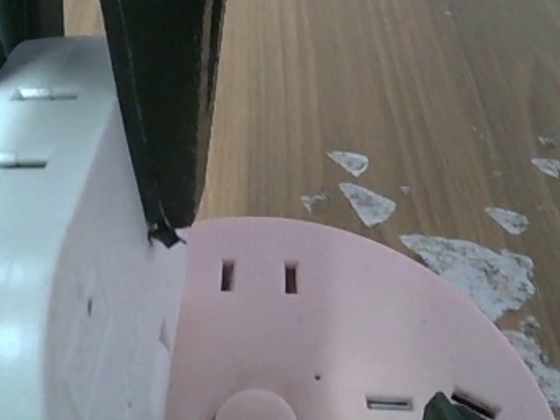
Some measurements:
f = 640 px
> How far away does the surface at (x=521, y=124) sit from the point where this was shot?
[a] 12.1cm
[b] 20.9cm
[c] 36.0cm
[b] 20.9cm
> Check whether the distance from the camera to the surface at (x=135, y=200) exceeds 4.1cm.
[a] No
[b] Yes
[b] Yes
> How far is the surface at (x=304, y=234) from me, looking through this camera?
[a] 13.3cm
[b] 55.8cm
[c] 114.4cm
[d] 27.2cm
[a] 13.3cm
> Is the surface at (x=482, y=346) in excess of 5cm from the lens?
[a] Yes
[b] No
[a] Yes
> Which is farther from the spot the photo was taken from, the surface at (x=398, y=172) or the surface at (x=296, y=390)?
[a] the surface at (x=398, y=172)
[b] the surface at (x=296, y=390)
[a] the surface at (x=398, y=172)
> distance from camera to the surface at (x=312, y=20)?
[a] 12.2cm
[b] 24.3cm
[b] 24.3cm
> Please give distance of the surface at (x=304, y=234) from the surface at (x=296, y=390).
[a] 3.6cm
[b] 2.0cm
[a] 3.6cm
